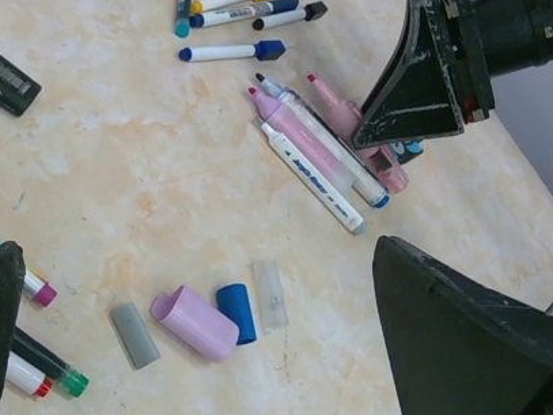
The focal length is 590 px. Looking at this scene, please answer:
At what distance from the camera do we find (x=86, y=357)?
268 millimetres

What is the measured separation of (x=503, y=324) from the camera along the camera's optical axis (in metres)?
0.096

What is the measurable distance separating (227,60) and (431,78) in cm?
14.7

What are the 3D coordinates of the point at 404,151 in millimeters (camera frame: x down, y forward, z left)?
(-48, 512, -106)

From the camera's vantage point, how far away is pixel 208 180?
369 millimetres

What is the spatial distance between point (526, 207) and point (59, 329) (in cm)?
52.4

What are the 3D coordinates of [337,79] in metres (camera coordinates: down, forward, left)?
(-0.114, 0.527, -0.053)

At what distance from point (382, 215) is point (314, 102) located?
10.6cm

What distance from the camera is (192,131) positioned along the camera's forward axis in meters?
0.381

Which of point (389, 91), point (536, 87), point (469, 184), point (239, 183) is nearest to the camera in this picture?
point (239, 183)

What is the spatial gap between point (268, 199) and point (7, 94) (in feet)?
0.592

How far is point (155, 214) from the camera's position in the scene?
1.084 feet

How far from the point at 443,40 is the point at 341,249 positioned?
15.6cm

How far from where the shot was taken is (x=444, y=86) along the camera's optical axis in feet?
1.368

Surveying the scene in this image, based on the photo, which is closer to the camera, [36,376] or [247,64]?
[36,376]

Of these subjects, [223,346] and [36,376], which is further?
[223,346]

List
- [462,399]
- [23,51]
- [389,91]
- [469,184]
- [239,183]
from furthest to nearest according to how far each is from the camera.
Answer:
[469,184] > [389,91] > [239,183] > [23,51] > [462,399]

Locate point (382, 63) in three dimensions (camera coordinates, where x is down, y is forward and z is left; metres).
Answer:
(-0.145, 0.600, -0.104)

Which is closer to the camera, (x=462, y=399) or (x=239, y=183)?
(x=462, y=399)

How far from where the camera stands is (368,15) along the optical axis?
63.0cm

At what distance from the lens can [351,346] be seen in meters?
0.384

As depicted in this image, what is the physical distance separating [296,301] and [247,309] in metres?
0.054

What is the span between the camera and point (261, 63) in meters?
0.465
